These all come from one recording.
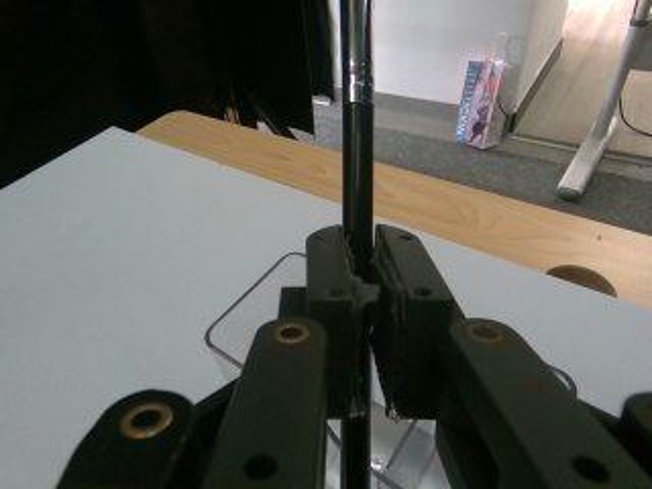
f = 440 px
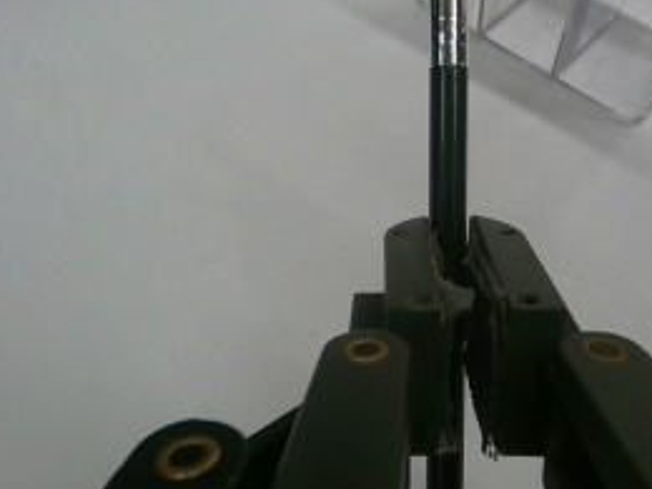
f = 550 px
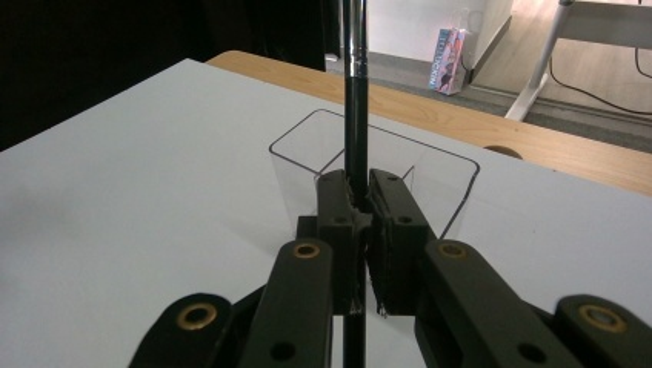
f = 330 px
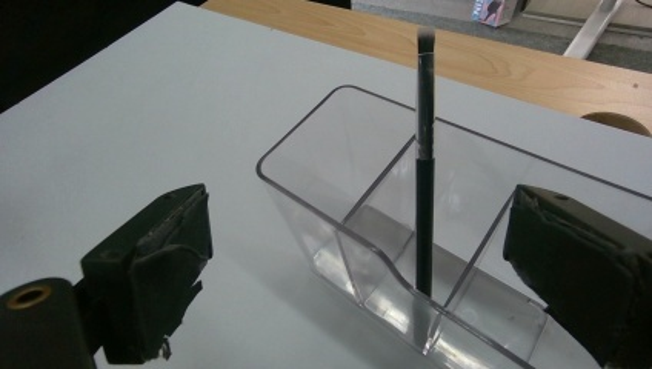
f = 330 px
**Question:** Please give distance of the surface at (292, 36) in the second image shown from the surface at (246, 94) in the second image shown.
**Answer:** roughly 4.0 cm

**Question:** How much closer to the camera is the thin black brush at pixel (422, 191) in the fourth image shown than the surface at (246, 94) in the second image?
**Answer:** 11.8 cm

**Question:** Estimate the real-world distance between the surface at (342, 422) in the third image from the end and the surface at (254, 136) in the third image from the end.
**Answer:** roughly 19.6 cm

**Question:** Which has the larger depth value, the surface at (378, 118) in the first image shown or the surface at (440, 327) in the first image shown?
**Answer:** the surface at (378, 118) in the first image shown

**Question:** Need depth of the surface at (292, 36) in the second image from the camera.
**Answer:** roughly 26.8 cm

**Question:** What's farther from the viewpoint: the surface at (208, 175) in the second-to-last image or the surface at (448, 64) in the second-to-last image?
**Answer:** the surface at (448, 64) in the second-to-last image

